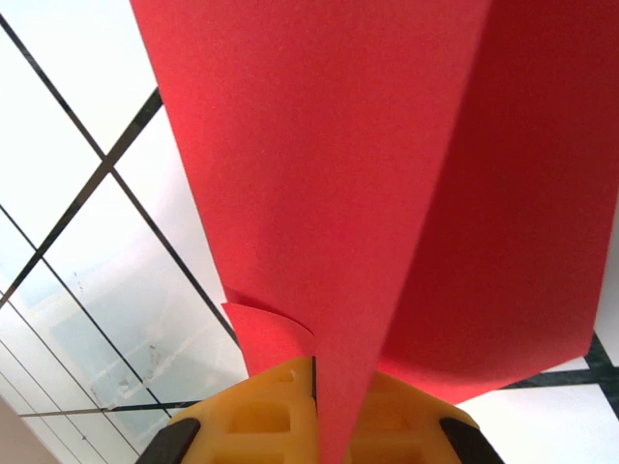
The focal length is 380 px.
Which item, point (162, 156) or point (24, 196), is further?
point (24, 196)

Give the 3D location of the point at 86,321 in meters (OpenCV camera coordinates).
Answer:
(-0.117, 0.045, 0.199)

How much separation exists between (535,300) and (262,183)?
2.52 inches

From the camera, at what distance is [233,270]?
0.11 meters

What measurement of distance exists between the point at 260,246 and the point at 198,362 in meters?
0.08

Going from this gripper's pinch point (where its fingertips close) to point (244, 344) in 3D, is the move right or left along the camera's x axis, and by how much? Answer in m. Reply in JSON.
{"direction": "left", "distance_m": 0.024}

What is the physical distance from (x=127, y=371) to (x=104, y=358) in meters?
0.02

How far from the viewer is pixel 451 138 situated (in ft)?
0.22

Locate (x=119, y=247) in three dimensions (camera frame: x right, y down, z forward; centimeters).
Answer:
(-7.2, 0.4, 14.4)

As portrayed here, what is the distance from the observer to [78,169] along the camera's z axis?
13.2 cm

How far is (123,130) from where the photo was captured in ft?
0.36

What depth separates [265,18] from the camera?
0.242 ft

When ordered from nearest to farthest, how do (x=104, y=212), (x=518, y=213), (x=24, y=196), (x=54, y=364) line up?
(x=518, y=213)
(x=104, y=212)
(x=24, y=196)
(x=54, y=364)

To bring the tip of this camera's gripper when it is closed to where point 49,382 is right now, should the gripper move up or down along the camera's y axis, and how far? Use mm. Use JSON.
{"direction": "down", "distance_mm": 83}

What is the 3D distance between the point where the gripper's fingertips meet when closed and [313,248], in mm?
31

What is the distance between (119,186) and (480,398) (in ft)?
0.40

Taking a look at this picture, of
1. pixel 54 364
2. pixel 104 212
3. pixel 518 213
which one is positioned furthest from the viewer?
pixel 54 364

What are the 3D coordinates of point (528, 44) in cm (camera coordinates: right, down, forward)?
(3.2, -2.8, 5.6)

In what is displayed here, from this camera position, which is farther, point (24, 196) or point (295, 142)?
point (24, 196)

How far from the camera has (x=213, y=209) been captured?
10.6cm

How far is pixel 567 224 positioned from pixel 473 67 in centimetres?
3.1

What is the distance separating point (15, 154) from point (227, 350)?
114 millimetres

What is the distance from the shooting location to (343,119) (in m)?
0.08

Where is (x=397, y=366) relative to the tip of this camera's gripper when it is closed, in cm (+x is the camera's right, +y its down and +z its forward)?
(2.1, -0.1, 0.5)

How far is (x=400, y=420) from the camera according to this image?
65 mm

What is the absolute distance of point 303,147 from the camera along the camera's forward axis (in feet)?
0.28

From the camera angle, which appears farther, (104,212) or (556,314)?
(104,212)
